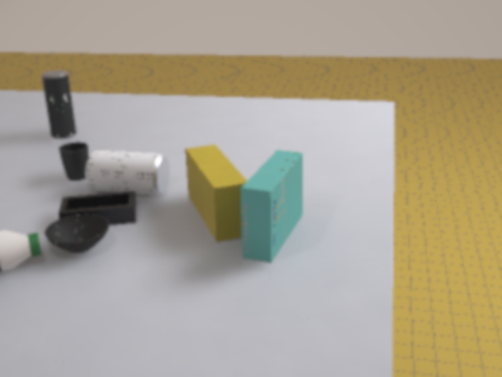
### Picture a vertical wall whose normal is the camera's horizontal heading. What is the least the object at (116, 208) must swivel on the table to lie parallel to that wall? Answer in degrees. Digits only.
9

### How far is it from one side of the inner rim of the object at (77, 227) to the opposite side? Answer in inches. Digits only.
3

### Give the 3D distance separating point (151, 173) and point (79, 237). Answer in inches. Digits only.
6

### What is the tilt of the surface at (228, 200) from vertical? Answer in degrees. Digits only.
0

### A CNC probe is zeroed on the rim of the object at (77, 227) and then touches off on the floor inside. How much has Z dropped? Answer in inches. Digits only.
1

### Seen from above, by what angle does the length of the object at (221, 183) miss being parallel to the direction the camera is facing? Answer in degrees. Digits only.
18

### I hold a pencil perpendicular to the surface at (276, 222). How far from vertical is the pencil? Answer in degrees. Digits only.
90

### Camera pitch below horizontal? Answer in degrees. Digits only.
24

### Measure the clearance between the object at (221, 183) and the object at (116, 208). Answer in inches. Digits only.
3

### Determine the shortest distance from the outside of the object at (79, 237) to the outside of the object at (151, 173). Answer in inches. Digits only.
5

